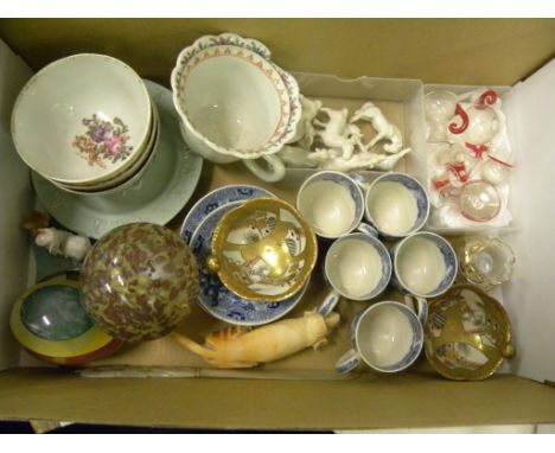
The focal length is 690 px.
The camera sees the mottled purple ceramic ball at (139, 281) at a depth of 64.0 centimetres.
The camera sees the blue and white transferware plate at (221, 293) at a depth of 75.8 centimetres.
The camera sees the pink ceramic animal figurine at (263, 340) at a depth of 74.3 centimetres.
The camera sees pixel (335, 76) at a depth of 79.3 centimetres.
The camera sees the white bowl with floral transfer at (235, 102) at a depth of 78.1 centimetres.
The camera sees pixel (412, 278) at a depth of 80.2 centimetres.
